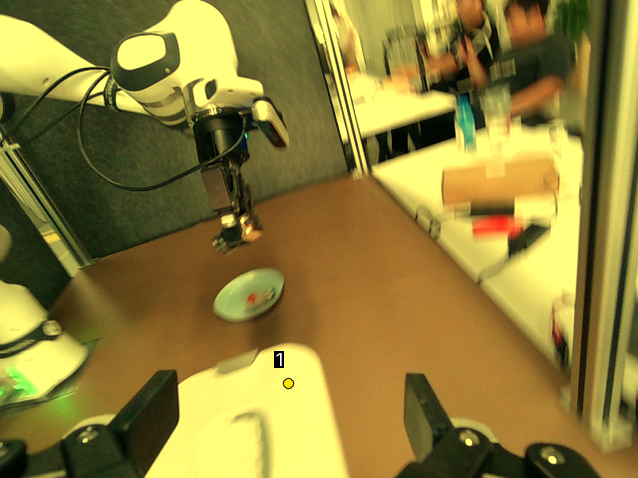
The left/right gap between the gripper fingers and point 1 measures 3.0 centimetres left.
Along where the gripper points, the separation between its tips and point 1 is 32.8 centimetres.
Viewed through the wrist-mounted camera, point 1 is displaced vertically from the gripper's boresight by 16.8 centimetres down.
